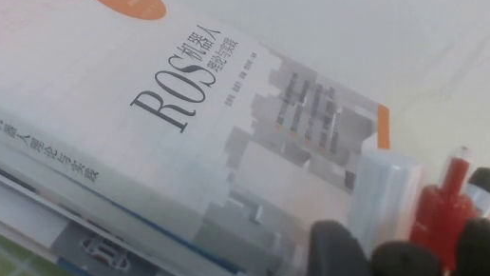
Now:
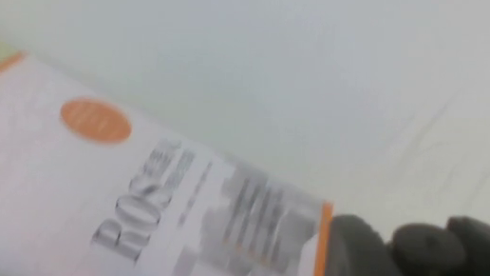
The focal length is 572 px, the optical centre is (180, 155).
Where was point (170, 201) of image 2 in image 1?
[214, 82]
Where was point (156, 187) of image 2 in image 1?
[197, 68]
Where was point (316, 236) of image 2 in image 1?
[375, 135]
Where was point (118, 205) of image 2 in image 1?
[157, 78]
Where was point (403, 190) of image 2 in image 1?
[454, 110]
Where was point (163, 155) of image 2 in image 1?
[203, 39]
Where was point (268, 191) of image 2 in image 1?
[318, 88]
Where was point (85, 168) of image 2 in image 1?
[118, 38]
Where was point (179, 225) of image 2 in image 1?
[227, 105]
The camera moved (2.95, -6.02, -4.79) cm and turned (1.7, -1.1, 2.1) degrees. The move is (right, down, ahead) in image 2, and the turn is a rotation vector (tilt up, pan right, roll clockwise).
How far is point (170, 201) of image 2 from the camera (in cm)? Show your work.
Match in image 1: (214, 82)
Lens distortion: small
Corrected for the turn = (214, 82) rotated by (-1.7, 1.1, -2.1) degrees = (223, 98)
Disparity in y = 98 − 201 = -103 px
Pixels from centre = 98 − 155 = -57 px
Depth = (focal length × move down − pixels from centre × move ahead) / disparity = (572 × (-6.02) − (-57) × (-4.79)) / (-103) = (-3443.44 − 273.03) / (-103) = -3716.47 / (-103) = 36.1 cm
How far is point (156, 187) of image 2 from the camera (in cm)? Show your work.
Match in image 1: (197, 68)
Lens distortion: small
Corrected for the turn = (197, 68) rotated by (-1.7, 1.1, -2.1) degrees = (205, 84)
Disparity in y = 84 − 187 = -103 px
Pixels from centre = 84 − 155 = -71 px
Depth = (focal length × move down − pixels from centre × move ahead) / disparity = (572 × (-6.02) − (-71) × (-4.79)) / (-103) = (-3443.44 − 340.09) / (-103) = -3783.53 / (-103) = 36.7 cm
